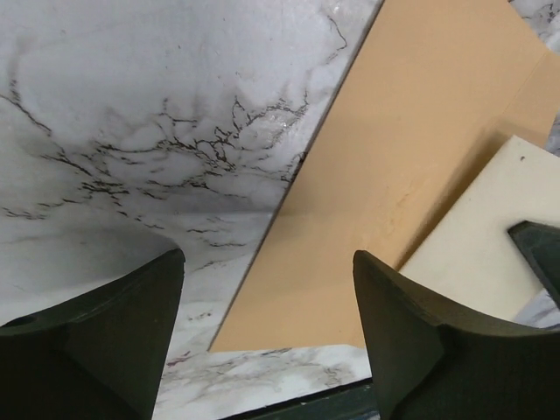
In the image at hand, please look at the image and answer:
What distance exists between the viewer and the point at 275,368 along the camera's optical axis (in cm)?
23.8

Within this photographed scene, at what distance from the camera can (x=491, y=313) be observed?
215 mm

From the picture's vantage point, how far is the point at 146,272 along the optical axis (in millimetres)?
112

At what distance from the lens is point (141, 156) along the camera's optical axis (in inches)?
4.79

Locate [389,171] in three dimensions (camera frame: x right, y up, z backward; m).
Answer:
(0.056, 0.022, -0.178)

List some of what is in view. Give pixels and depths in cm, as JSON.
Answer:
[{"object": "cream sheet", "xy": [477, 241], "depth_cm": 20.5}]

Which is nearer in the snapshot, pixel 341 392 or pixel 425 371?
pixel 425 371

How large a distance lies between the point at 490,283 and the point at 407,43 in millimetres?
153

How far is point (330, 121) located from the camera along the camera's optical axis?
147 mm

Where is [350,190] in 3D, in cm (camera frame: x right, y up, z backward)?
(3.4, 1.2, -17.4)

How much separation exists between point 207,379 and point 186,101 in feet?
0.560

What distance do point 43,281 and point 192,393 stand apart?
12.4 cm

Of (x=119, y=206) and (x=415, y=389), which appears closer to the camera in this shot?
(x=415, y=389)

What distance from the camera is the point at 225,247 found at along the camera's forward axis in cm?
16.1

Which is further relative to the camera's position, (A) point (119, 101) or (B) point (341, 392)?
(B) point (341, 392)

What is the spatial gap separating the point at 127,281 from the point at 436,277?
18.8cm

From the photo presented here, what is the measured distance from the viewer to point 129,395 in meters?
0.095

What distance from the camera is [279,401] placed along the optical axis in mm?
268
